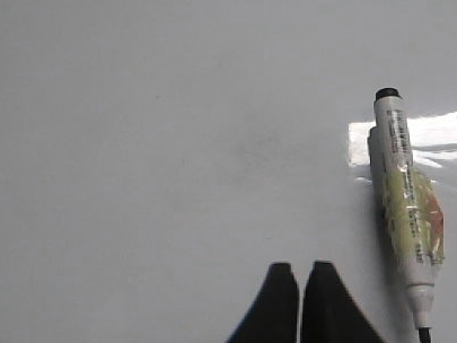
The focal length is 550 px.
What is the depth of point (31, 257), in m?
0.284
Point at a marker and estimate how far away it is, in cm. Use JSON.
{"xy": [406, 212], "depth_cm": 26.4}
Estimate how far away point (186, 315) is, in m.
0.271
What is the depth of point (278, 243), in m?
0.285
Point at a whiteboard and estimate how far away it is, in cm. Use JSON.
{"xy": [142, 66], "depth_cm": 33.4}
